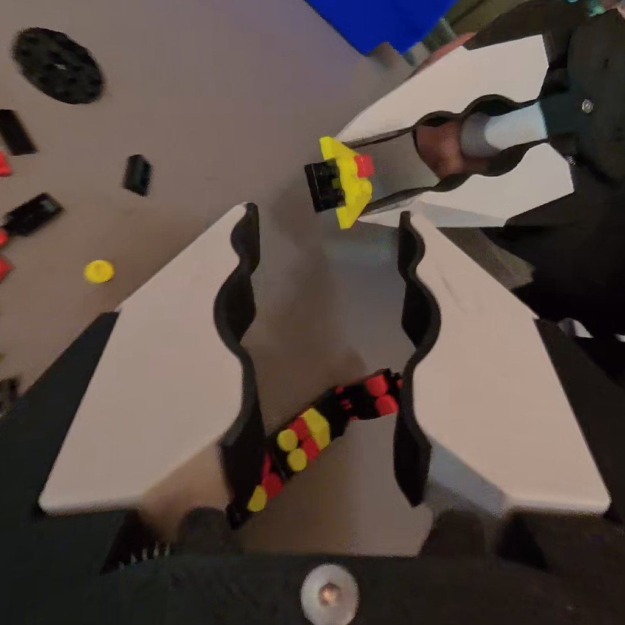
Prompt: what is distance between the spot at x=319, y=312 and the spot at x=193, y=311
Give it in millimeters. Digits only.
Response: 153

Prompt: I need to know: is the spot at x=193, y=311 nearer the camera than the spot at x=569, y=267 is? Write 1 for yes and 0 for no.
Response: 1

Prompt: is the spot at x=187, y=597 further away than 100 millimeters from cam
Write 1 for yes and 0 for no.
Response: 0

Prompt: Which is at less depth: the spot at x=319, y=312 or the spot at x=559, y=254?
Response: spot at x=319, y=312

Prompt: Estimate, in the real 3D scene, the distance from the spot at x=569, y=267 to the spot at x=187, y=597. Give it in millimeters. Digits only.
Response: 400

